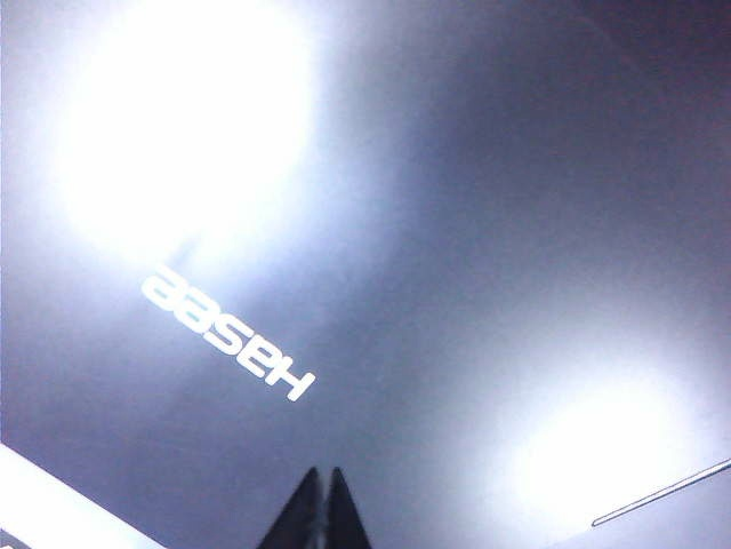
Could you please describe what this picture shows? It shows a close view of a dark, smooth panel with white "Hasee" lettering that appears upside down, two bright glare patches, a thin rod-like object at the lower right, and dark pointed gripper tips at the bottom edge.
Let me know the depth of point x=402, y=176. 120 mm
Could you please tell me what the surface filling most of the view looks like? It is a smooth, dark grey surface that reflects light.
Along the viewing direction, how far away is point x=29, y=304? 134 mm
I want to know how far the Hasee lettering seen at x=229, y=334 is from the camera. 134 mm
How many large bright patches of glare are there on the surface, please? There are two large bright patches of glare.
